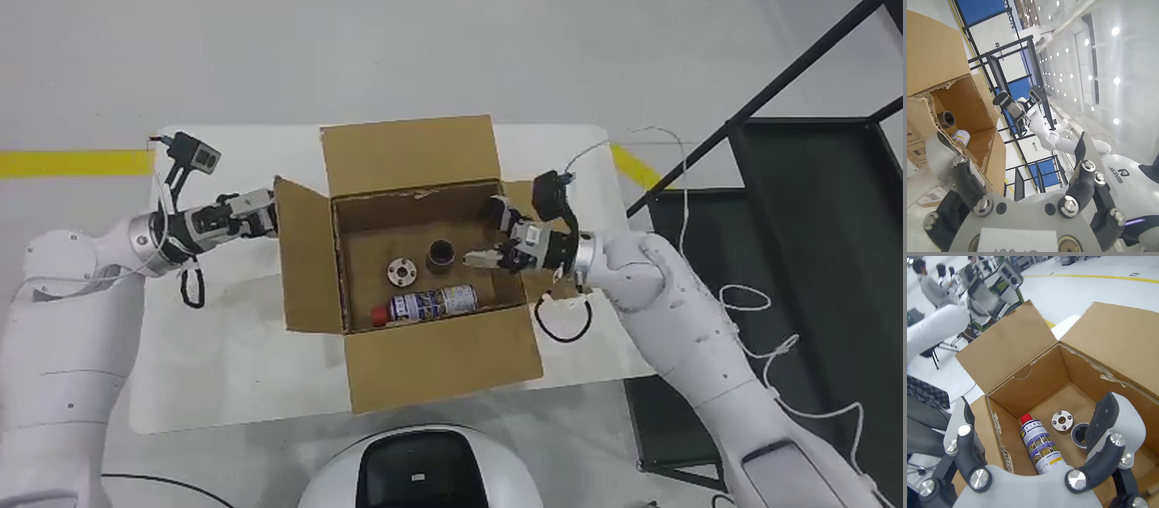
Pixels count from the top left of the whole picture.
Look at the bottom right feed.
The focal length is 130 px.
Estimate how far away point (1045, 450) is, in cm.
27.5
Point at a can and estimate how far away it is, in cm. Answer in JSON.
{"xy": [1041, 444], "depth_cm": 28.5}
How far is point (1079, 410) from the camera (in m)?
0.356
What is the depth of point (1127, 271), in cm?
179.7
